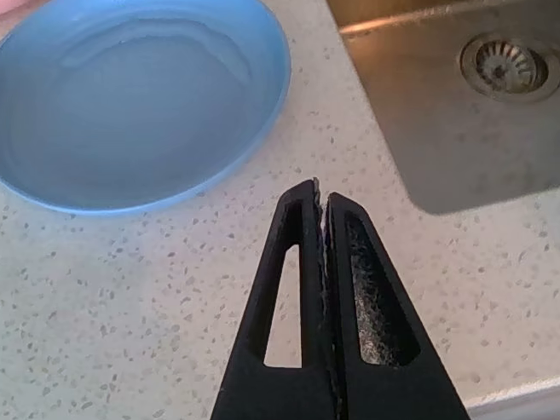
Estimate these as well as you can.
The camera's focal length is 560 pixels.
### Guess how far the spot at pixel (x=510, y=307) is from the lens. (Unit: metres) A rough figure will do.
0.28 m

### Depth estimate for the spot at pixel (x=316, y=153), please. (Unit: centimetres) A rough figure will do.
34 cm

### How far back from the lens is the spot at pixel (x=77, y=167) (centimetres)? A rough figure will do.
34 cm

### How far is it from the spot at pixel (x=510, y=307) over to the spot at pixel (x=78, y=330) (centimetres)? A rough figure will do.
22 cm

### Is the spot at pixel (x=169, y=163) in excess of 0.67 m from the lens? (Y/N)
N

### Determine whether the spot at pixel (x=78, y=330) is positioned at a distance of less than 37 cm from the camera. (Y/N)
Y

